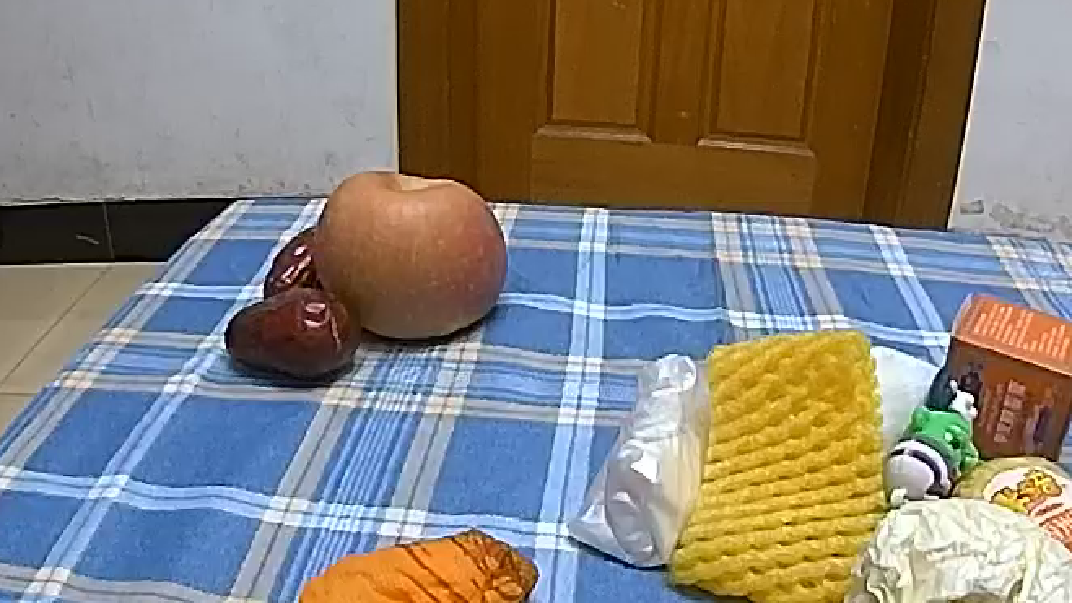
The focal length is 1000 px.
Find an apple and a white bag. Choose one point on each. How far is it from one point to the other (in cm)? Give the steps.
Apple: pixel (407, 251), depth ≈ 36.5 cm
White bag: pixel (631, 516), depth ≈ 28.4 cm
Difference in the image plane ≈ 12.3 cm
Depth difference = 36.5 - 28.4 = 8.1 cm
Straight-line distance = √(difference in the image plane² + depth difference²) = √(12.3² + 8.1²) = 14.7 cm
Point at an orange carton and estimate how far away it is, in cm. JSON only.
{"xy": [1030, 361], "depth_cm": 31.7}
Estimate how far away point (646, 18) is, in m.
1.741
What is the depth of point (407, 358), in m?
0.384
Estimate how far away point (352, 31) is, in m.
1.539
